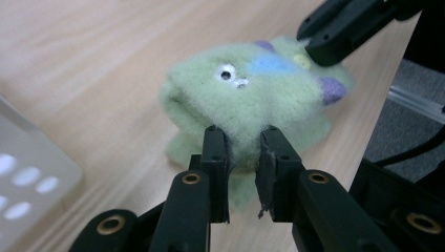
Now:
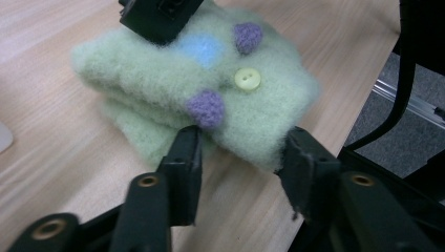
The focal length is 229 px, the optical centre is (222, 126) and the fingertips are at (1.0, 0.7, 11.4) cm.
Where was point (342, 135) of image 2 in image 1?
[363, 146]
